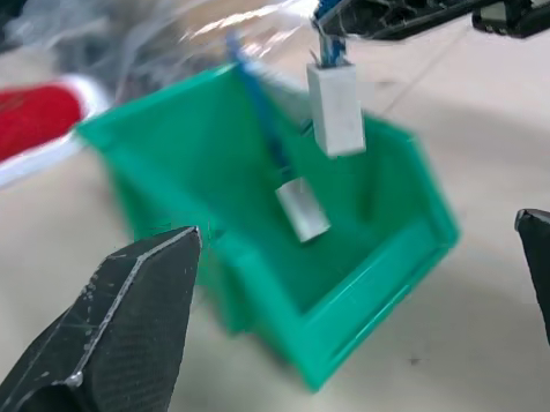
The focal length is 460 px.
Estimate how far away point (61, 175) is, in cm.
35.5
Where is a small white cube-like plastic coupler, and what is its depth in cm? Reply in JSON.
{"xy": [337, 107], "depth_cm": 18.1}
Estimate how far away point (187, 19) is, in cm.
41.3
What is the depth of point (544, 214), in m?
0.093
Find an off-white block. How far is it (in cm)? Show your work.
Location: (302, 211)
Opposite edges: (287, 181), (317, 235)
Apparent size = sqrt((317 - 287)^2 + (235 - 181)^2) = 62 px
Actual size: about 3.8 cm
Distance = focal length * actual size / apparent size = 460 * 3.8 / 62 = 28.2 cm
